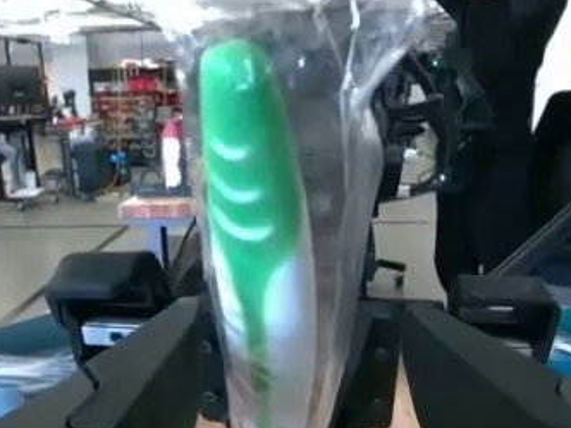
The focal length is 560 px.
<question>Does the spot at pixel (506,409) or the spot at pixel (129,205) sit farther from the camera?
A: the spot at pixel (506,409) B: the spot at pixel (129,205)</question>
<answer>B</answer>
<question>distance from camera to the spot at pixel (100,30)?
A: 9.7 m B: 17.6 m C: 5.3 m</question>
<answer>C</answer>
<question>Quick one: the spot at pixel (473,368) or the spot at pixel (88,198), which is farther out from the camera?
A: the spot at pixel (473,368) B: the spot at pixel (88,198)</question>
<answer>B</answer>
